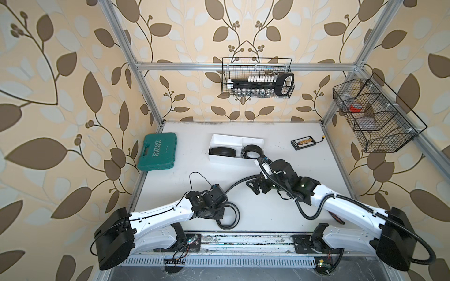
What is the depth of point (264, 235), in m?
0.79
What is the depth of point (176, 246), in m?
0.65
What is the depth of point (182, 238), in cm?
68.0
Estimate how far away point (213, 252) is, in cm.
73.5
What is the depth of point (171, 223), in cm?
51.6
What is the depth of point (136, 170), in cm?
99.8
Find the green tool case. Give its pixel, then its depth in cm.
(159, 152), 100.2 cm
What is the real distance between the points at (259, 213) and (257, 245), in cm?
13.8
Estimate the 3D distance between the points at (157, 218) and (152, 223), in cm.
1.8
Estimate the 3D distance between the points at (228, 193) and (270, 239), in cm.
28.4
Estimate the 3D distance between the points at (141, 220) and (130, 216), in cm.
2.9
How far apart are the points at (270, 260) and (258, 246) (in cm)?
6.6
